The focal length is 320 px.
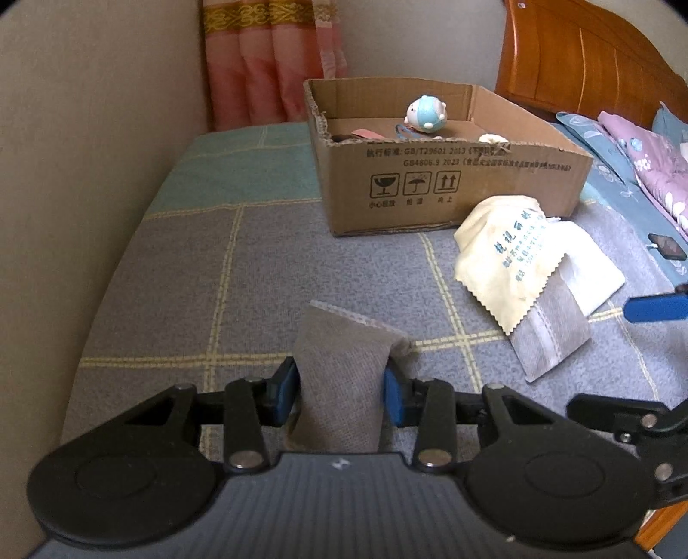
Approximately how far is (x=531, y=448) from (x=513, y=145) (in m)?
0.22

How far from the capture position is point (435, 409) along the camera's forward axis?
0.269 feet

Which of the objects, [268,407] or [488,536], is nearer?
[488,536]

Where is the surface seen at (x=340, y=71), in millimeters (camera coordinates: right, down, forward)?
(3, -570, 702)

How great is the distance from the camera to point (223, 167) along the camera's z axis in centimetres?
32.8

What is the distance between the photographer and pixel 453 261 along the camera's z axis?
0.743 feet

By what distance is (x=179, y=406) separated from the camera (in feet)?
0.26

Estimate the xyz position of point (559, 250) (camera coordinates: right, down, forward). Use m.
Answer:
(0.150, -0.026, 0.180)

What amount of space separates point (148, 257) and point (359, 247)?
17.3 centimetres

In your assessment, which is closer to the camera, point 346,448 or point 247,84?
point 346,448

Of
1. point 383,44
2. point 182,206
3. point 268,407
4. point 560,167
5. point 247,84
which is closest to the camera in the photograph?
point 268,407

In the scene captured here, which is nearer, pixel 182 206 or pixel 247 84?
pixel 182 206

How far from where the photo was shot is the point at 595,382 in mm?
154

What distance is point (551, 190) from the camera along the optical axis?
0.772 ft

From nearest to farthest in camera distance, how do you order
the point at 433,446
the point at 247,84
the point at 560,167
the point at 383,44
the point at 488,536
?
1. the point at 488,536
2. the point at 433,446
3. the point at 560,167
4. the point at 247,84
5. the point at 383,44

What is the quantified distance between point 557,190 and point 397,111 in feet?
0.85

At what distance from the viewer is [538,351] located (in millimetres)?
159

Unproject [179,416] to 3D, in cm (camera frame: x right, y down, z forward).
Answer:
(-4.3, 3.4, 7.4)

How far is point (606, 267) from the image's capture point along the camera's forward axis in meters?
0.21

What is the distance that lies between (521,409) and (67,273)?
0.910 feet

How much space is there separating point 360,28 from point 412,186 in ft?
3.19

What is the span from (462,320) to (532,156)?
148 millimetres

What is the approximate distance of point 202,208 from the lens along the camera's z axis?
27.4 centimetres
